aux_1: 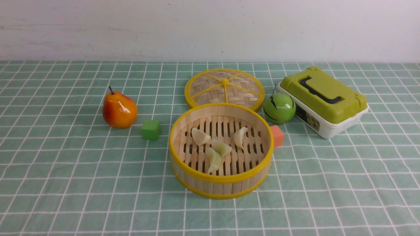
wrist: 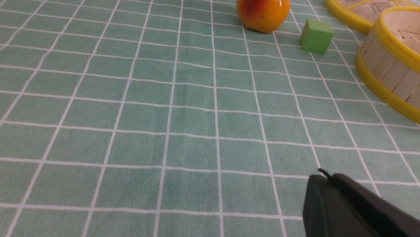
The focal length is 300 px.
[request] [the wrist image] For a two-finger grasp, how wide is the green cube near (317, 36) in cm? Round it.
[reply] 4
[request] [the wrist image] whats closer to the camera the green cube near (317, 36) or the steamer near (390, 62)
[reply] steamer
